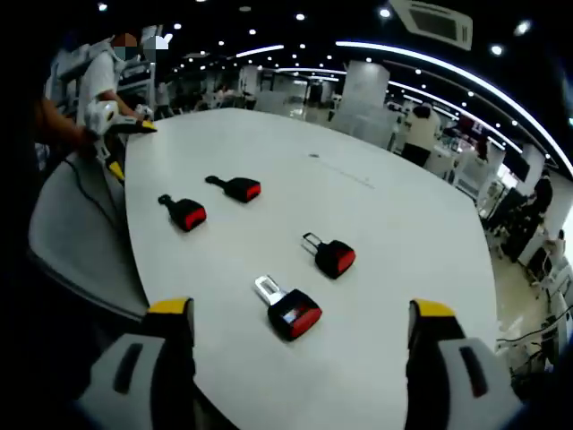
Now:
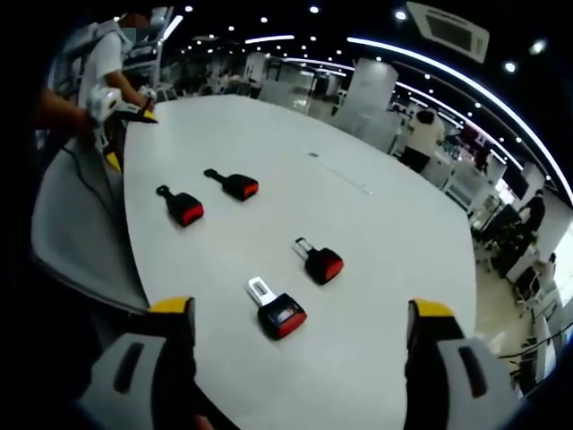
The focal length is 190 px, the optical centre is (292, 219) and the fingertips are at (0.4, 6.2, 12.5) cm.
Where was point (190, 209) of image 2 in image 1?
[192, 213]
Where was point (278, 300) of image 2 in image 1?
[289, 297]
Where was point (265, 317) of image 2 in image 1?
[276, 316]
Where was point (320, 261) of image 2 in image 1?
[330, 254]
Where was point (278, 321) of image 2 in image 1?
[291, 320]
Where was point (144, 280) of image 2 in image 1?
[146, 287]
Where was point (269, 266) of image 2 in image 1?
[276, 264]
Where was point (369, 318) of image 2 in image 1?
[386, 309]
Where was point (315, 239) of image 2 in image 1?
[322, 233]
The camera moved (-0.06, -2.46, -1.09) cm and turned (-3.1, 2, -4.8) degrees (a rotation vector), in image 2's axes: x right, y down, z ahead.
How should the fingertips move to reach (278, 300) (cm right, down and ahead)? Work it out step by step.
Match in image 1: (289, 297)
Lens distortion: too large to triangulate
Estimated depth ≈ 22.0 cm
Right of the camera ≈ -1.7 cm
Down from the camera ≈ 10.0 cm
Offset = (right, down, depth) - fingertips = (-1.7, 10.0, 22.0) - (0.4, 6.2, 12.5) = (-2.1, 3.8, 9.5) cm
Between the fingers? no
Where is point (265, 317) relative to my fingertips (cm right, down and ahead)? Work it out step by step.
Match in image 1: (276, 316)
Lens distortion: too large to triangulate
Estimated depth ≈ 20.2 cm
Right of the camera ≈ -3.2 cm
Down from the camera ≈ 11.6 cm
Offset = (right, down, depth) - fingertips = (-3.2, 11.6, 20.2) - (0.4, 6.2, 12.5) = (-3.6, 5.4, 7.7) cm
Between the fingers? no
